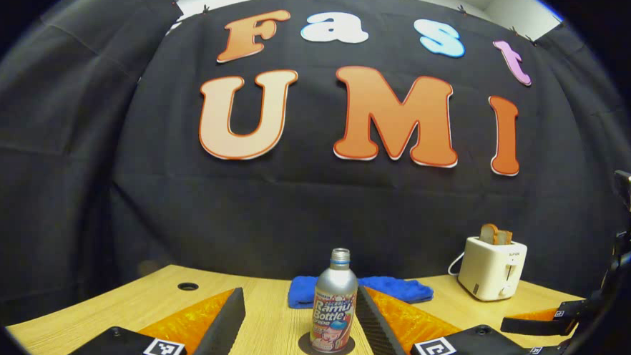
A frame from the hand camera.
Measured from the camera, the dark round coaster near [325, 354] is twenty-three centimetres away.
The 3D distance between the spot at [394, 225] and the spot at [141, 59] comes to one hundred fifteen centimetres.
Looking through the camera, the spot at [395, 248] is about fifty-five centimetres away.
In this image, the depth of the spot at [450, 139] is roughly fifty-four centimetres.
Looking through the camera, the spot at [409, 98] is about fifty-six centimetres away.
The picture puts the spot at [398, 56] at a depth of fifty-nine centimetres.
